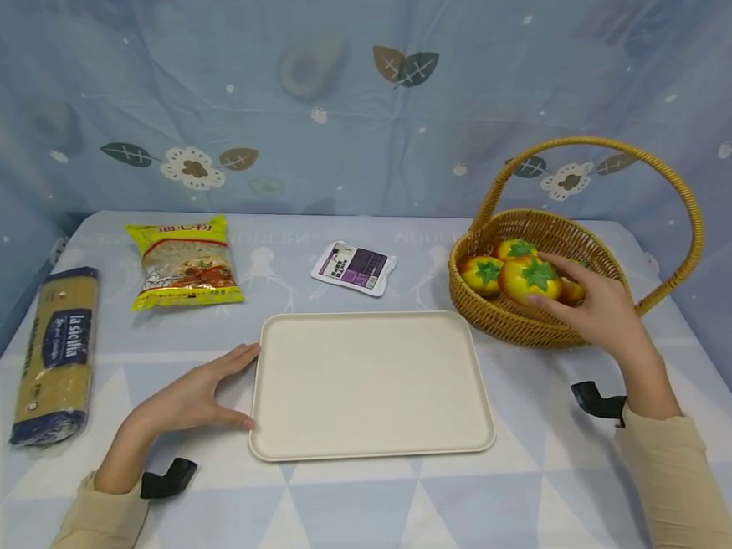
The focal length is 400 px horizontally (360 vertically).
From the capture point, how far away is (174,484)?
1.398 feet

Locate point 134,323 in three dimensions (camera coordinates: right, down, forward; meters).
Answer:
(-0.336, 0.080, 0.571)

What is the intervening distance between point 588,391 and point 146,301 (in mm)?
578

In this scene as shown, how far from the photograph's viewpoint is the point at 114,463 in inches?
15.01

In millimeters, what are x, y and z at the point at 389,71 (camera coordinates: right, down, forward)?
(31, -288, 510)

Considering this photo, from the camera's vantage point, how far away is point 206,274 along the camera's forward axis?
0.579 m

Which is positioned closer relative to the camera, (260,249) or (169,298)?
(169,298)

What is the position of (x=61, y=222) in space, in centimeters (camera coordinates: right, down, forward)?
(-52.4, -9.9, 68.0)

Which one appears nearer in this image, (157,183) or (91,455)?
(91,455)

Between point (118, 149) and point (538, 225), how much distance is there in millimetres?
683

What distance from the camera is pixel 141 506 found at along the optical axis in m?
0.399

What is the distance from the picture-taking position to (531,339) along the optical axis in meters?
0.562

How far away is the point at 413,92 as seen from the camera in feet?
1.778

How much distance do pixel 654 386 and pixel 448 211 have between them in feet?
1.478

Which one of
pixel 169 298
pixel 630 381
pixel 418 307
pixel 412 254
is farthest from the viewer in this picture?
pixel 412 254

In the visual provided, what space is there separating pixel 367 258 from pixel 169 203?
0.370 meters

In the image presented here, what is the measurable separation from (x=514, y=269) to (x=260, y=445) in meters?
0.388

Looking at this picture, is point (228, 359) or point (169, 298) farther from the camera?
point (169, 298)

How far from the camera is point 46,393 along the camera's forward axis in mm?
466

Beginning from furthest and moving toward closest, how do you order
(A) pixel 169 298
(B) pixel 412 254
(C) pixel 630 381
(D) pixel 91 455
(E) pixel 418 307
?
1. (B) pixel 412 254
2. (E) pixel 418 307
3. (A) pixel 169 298
4. (D) pixel 91 455
5. (C) pixel 630 381

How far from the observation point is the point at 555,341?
0.561 meters

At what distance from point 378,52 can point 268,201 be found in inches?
12.73

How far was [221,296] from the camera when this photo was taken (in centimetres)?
57.9
